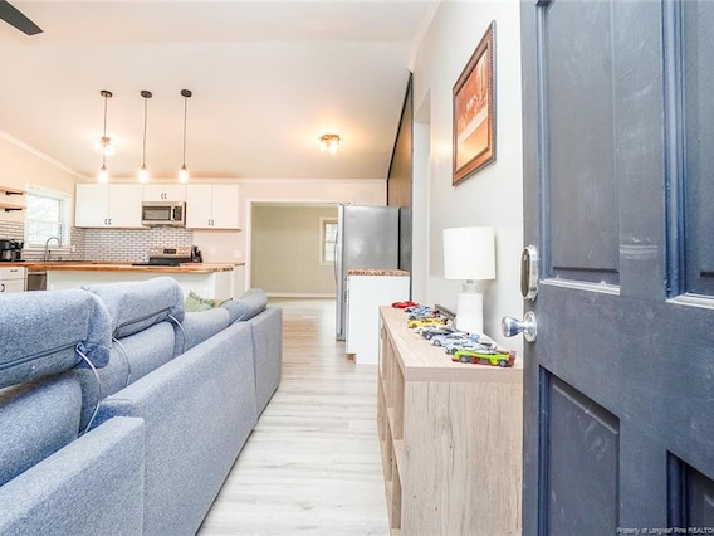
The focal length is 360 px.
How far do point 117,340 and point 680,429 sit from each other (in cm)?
132

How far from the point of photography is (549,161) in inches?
28.8

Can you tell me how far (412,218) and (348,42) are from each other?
5.71ft

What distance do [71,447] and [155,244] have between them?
248 inches

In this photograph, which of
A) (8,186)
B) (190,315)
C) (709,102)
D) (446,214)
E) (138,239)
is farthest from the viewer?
(138,239)

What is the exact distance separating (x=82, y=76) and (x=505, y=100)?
4.63 metres

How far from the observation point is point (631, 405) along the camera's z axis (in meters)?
0.49

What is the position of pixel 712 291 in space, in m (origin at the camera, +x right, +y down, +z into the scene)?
(0.38, 0.02, 0.39)

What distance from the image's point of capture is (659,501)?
1.46 feet

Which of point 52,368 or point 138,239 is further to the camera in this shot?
point 138,239

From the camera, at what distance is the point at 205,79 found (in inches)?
157

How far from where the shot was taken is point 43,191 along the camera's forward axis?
17.7 feet

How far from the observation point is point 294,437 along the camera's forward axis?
6.83ft

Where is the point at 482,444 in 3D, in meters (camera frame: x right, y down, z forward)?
(0.35, 0.49, 1.02)

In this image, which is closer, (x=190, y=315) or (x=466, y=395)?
(x=466, y=395)

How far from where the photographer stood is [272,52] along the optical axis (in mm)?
3539

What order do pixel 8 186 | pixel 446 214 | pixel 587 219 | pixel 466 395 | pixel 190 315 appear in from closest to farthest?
pixel 587 219
pixel 466 395
pixel 190 315
pixel 446 214
pixel 8 186

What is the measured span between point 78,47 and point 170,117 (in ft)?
4.33

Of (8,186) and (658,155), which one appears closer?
(658,155)

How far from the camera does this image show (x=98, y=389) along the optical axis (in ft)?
2.88

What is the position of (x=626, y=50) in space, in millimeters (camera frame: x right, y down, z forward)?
(370, -298, 505)

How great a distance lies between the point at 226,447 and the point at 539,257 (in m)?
1.49

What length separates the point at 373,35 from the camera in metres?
3.19
